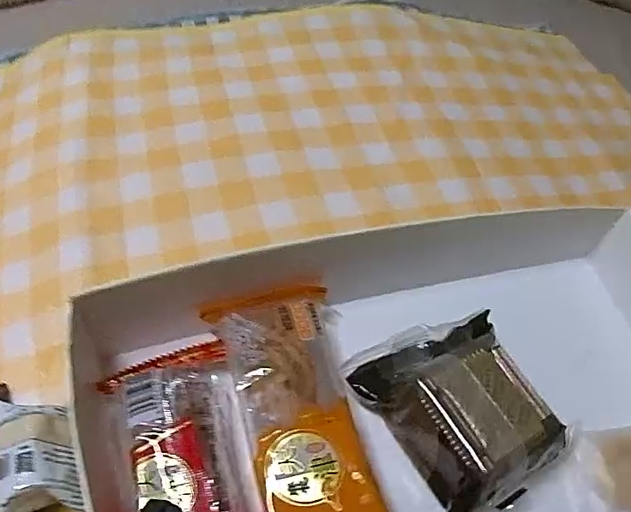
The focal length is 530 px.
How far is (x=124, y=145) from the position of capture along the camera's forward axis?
1.048 feet

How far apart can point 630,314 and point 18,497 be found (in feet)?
1.176

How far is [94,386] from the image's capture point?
0.747 feet

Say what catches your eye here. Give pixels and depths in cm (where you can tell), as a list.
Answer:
- orange packet [314, 453]: 22.3 cm
- dark biscuit pack [459, 419]
- white shallow box [614, 239]: 31.5 cm

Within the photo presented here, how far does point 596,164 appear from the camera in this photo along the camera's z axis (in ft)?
1.250

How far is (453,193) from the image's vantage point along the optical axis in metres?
0.330

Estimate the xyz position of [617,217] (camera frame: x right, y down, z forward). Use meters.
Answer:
(0.195, -0.031, 0.313)

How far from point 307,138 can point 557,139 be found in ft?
0.655

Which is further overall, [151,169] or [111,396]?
[151,169]

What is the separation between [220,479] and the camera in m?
0.214

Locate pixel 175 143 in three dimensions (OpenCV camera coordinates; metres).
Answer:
(-0.089, -0.072, 0.326)

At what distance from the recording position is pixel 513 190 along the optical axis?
1.120 ft

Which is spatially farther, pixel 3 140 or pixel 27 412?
pixel 3 140

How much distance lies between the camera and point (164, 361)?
24.5 cm

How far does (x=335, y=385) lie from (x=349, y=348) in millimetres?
21

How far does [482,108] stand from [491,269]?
0.160m

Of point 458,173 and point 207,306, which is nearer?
point 207,306

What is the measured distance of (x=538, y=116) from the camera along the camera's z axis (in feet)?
1.332
